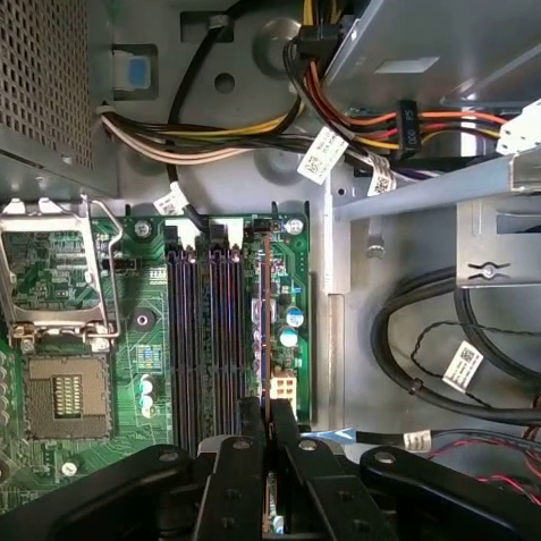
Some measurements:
- Planning a pinch grasp on the processor socket: how wide is it in centimetres?
= 4.0
- Work out how far the processor socket is from the camera's viewpoint. (Unit: centimetres)
= 21.8
